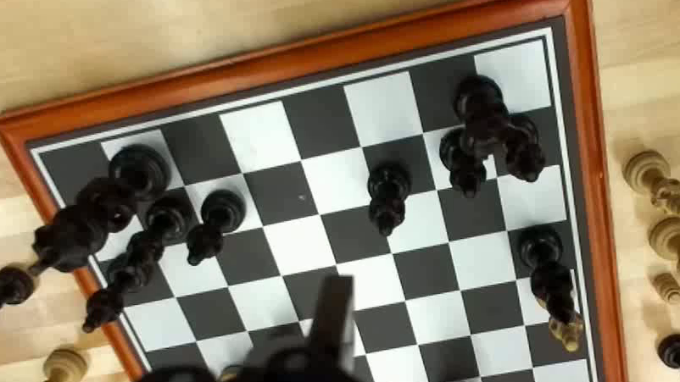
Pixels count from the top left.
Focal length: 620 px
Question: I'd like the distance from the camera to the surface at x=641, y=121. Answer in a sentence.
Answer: The camera sees the surface at x=641, y=121 at a depth of 38.3 cm.

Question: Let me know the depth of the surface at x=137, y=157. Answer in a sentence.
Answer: The range from the camera to the surface at x=137, y=157 is 40.5 cm.

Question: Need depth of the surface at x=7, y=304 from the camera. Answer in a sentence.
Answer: The distance from the camera to the surface at x=7, y=304 is 49.4 cm.

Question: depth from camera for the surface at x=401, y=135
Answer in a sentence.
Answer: The camera sees the surface at x=401, y=135 at a depth of 38.7 cm.

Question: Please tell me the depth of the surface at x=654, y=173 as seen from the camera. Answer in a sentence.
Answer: Relative to the camera, the surface at x=654, y=173 sits at a depth of 38.0 cm.

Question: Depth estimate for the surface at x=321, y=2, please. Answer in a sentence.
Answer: The image puts the surface at x=321, y=2 at a depth of 37.8 cm.

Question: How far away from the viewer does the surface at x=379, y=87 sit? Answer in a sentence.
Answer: The camera is separated from the surface at x=379, y=87 by 37.8 cm.

